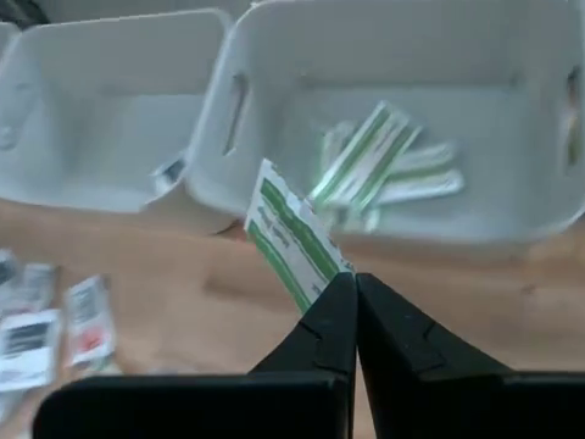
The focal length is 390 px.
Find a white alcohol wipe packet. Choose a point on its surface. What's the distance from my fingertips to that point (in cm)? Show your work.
Where the fingertips would meet: at (360, 287), depth ~ 10.9 cm
White alcohol wipe packet: at (90, 323), depth ~ 29.4 cm
Ahead = object depth - fingertip depth = 29.4 - 10.9 = 18.5 cm
Right of the fingertips ~ -18.5 cm
Down from the fingertips ~ 6.0 cm
Total distance = sqrt(ahead**2 + right**2 + down**2) = sqrt(18.5**2 + (-18.5)**2 + 6.0**2) = 26.8 cm
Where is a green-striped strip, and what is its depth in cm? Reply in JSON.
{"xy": [310, 244], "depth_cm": 12.7}
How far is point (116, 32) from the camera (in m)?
0.29
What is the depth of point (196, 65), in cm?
30.5
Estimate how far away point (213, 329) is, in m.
0.27
